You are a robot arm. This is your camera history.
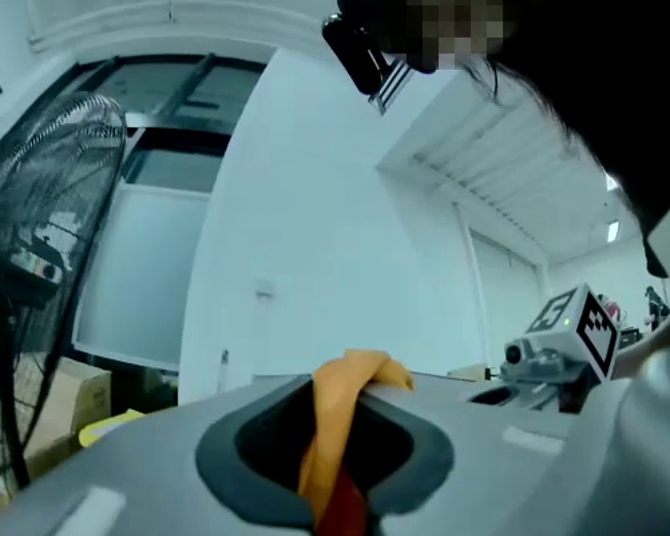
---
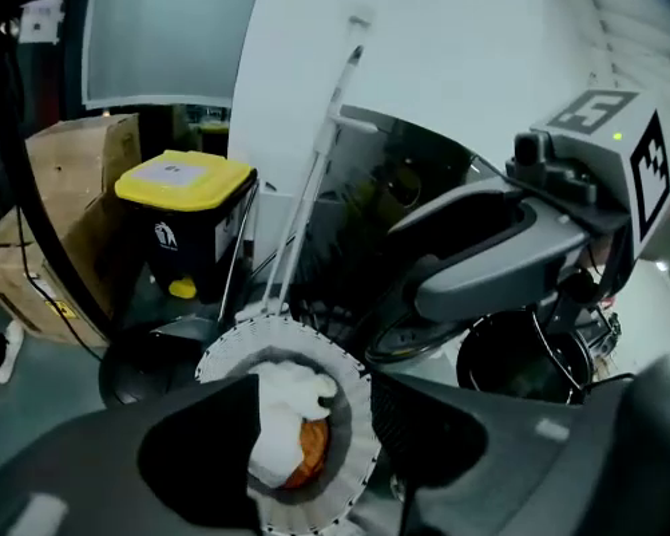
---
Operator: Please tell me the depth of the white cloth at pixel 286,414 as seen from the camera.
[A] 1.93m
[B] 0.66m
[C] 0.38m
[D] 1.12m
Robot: C
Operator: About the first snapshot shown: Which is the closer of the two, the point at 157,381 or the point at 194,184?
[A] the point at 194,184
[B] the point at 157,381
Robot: B
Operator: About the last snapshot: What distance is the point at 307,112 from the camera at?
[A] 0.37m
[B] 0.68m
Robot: B
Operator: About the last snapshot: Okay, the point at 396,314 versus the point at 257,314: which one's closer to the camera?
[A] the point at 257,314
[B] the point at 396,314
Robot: B
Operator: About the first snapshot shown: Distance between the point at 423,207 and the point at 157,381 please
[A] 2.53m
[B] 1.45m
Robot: A
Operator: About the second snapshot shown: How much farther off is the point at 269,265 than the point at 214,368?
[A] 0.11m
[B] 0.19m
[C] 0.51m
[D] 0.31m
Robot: C
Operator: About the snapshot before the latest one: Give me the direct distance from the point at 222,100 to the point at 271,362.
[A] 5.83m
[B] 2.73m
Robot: B
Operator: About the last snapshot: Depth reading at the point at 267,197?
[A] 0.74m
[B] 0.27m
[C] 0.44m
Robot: A
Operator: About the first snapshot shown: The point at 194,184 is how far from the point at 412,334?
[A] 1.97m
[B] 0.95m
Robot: A
